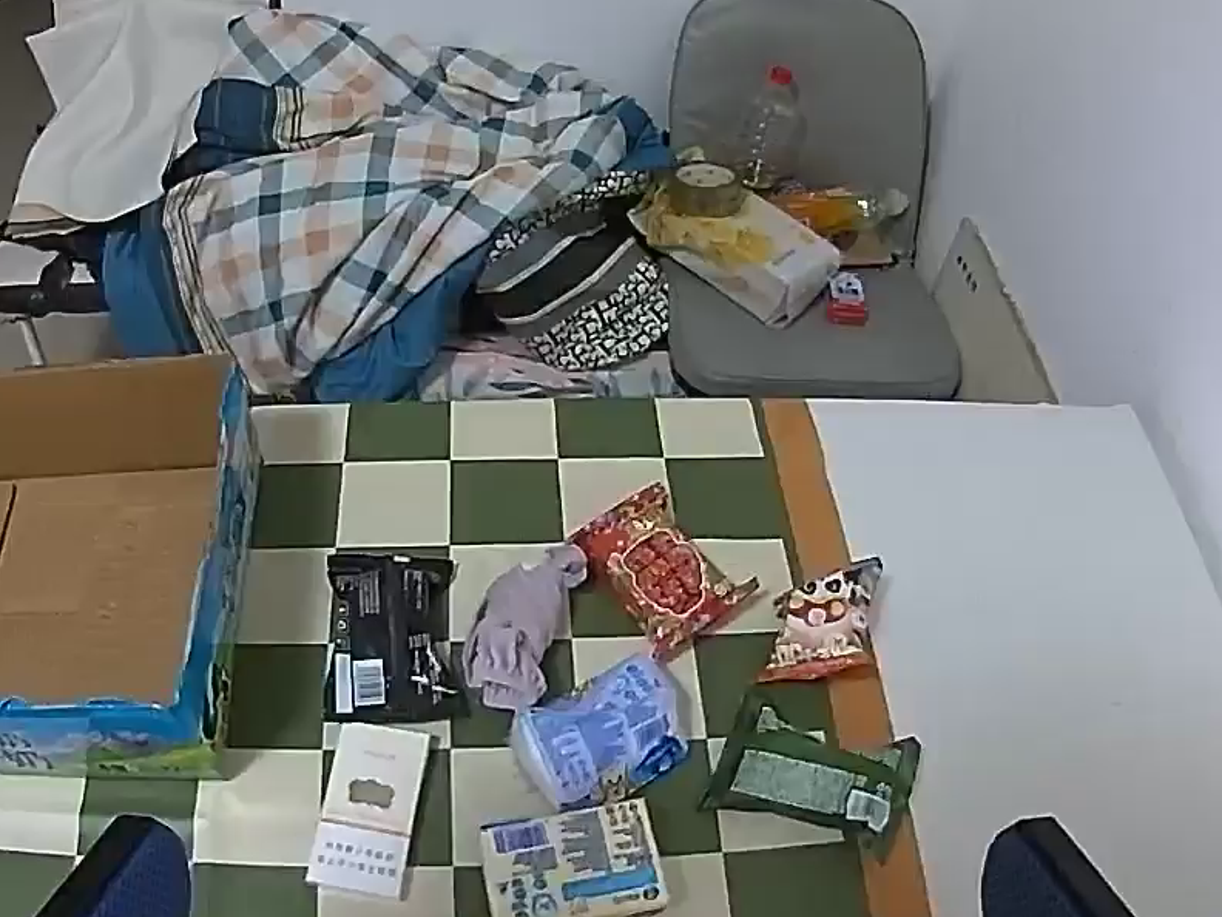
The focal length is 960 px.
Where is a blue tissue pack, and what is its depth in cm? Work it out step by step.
Position in the image: (602, 732)
Edge pixels: (528, 776), (682, 697)
Size in pixels = sqrt((682 - 528)**2 + (776 - 697)**2) = 173 px
Physical size ~ 10.7 cm
Distance from the camera = focal length * physical size / size in pixels = 960 * 10.7 / 173 = 59.4 cm
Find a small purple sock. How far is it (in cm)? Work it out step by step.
Position in the image: (525, 639)
Edge pixels: (489, 707), (550, 547)
Size in pixels = sqrt((550 - 489)**2 + (707 - 547)**2) = 171 px
Physical size ~ 11.4 cm
Distance from the camera = focal length * physical size / size in pixels = 960 * 11.4 / 171 = 64.0 cm
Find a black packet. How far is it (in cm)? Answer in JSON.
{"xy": [389, 655], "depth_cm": 60.9}
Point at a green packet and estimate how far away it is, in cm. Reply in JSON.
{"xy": [810, 778], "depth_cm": 55.6}
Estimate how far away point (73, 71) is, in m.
1.284
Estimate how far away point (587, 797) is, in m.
0.552
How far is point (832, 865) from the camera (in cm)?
56.1
